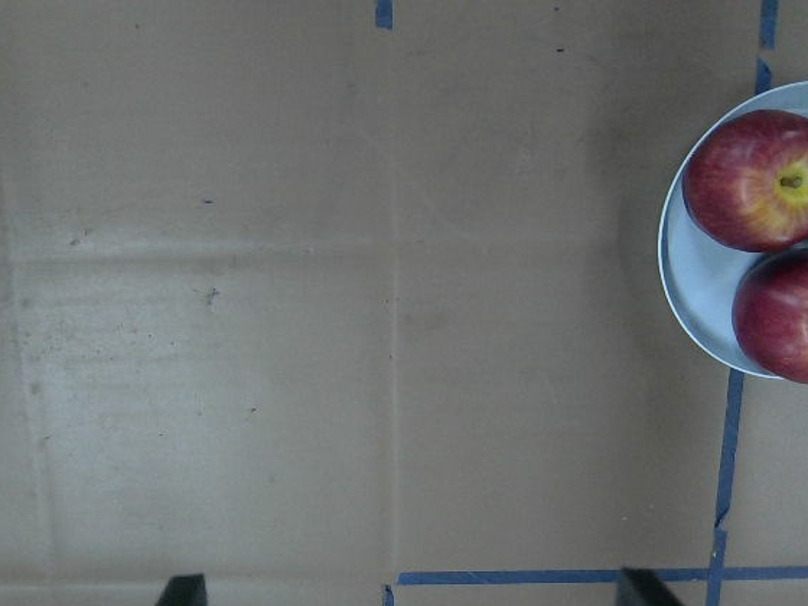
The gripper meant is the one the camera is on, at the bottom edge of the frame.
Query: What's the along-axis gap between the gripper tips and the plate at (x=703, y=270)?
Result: 28.3 centimetres.
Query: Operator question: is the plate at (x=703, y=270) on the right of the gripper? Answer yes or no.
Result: Yes.
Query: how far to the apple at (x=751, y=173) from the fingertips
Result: 32.1 centimetres.
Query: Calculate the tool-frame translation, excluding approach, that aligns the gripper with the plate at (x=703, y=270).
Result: Right 20.8 centimetres / up 7.9 centimetres.
